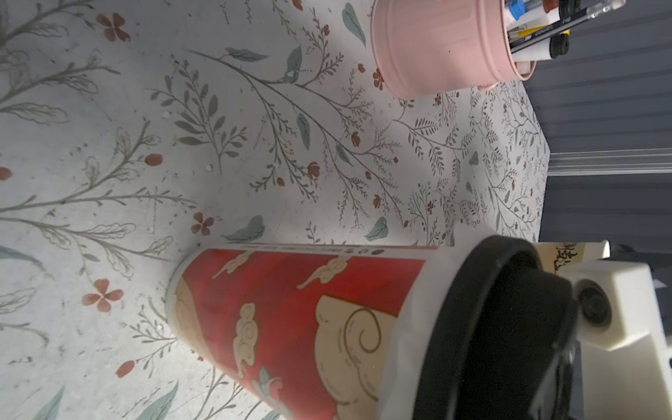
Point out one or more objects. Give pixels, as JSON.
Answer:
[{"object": "black lid", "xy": [469, 362]}]

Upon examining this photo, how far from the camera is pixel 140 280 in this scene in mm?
195

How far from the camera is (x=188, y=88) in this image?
211 millimetres

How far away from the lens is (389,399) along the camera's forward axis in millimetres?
84

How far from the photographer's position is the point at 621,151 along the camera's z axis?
687mm

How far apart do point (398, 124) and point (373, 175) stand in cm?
6.0

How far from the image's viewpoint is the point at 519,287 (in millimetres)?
87

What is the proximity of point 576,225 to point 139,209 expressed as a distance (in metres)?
0.832

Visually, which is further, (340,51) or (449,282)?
(340,51)

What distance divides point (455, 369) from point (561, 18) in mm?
268

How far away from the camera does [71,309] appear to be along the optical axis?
17.8 cm

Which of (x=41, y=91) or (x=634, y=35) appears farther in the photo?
(x=634, y=35)

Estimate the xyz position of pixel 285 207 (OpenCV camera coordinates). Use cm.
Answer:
(-3.1, -0.1, 25.6)

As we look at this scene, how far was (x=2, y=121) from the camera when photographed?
0.164 m

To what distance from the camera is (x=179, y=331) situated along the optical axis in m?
0.196

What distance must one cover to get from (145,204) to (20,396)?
8.7cm

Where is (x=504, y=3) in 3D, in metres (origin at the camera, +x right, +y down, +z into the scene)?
(0.117, -0.132, 0.239)

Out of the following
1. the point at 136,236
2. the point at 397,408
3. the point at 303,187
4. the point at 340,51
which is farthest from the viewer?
the point at 340,51
